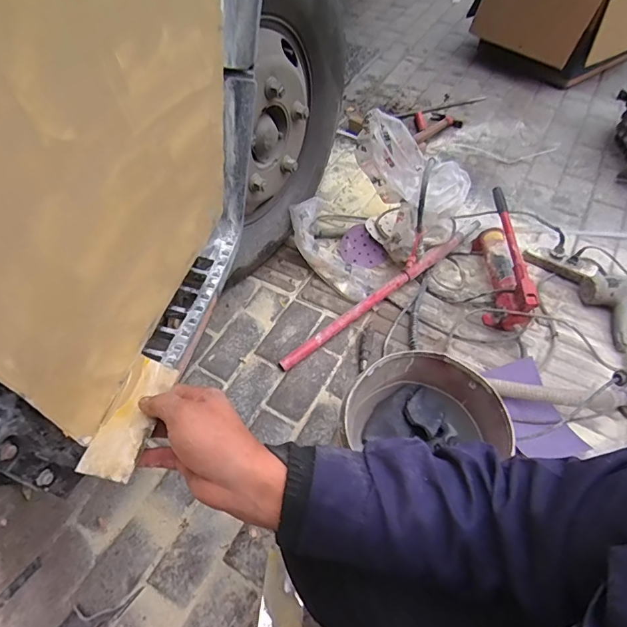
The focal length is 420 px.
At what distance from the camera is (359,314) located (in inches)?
41.65

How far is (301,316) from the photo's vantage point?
1108 millimetres

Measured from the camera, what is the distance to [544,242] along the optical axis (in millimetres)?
1244

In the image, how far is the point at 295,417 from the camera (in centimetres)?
94.2

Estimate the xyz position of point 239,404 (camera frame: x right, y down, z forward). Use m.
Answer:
(-0.171, 0.207, 0.964)

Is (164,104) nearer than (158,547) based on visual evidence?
Yes

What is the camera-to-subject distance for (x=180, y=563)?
2.575 ft

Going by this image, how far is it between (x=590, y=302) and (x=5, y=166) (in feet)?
3.97

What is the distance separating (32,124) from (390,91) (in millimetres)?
1805

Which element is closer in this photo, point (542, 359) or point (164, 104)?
point (164, 104)

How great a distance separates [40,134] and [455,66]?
2.00 meters

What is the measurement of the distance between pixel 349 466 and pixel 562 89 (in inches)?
76.69

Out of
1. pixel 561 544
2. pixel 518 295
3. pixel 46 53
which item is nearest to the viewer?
pixel 46 53

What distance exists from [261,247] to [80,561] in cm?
77.9

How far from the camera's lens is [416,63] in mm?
1961

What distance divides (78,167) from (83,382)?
0.635ft

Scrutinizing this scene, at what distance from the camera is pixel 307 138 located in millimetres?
1100

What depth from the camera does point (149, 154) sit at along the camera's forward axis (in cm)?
40.5

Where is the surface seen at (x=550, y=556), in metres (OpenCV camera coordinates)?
(0.167, 0.172, 0.309)

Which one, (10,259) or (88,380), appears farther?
(88,380)

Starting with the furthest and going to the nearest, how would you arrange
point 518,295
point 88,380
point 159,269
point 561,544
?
1. point 518,295
2. point 159,269
3. point 88,380
4. point 561,544

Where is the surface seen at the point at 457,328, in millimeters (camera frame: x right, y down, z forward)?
(354, 37, 1065)

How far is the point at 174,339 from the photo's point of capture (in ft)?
1.77
